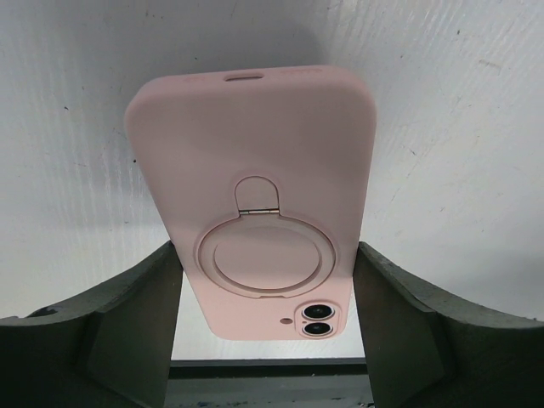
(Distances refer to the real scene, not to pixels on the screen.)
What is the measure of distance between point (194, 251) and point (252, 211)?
3.1cm

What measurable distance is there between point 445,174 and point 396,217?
32 mm

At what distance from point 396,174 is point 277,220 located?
0.070 meters

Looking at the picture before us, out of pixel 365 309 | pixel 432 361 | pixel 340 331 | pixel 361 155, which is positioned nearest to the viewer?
pixel 432 361

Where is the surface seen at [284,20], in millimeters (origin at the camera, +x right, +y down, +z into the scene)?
(3, -58, 102)

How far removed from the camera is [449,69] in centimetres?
11.9

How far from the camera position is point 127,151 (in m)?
0.128

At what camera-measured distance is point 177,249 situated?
0.127m

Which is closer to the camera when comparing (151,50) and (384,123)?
(151,50)

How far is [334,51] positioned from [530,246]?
19.0 centimetres

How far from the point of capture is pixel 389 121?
0.431ft

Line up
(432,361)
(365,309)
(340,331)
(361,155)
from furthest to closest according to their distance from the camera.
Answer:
(340,331), (365,309), (361,155), (432,361)

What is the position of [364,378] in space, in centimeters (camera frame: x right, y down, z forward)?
(9.5, 17.8, 34.9)

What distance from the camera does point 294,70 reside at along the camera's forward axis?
0.086 metres

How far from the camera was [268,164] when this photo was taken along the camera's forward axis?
0.321ft

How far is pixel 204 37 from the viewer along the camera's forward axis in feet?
0.336

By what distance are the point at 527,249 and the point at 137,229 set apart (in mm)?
235

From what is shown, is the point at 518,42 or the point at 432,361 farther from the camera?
the point at 518,42

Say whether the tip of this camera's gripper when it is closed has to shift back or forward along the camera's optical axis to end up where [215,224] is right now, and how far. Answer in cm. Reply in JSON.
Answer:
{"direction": "back", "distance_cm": 3.4}

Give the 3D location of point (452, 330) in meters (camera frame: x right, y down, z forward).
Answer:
(0.034, 0.023, 0.063)

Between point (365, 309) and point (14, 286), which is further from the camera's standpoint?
point (14, 286)

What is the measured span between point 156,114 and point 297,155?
40 mm

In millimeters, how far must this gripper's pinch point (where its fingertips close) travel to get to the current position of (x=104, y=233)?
80

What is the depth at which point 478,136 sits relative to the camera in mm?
142

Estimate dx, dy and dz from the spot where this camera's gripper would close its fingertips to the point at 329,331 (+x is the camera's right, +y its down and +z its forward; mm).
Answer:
(29, 43, 16)

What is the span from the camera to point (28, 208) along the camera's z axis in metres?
0.142

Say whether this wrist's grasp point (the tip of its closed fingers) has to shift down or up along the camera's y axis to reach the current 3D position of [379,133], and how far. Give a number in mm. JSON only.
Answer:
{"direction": "up", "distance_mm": 48}
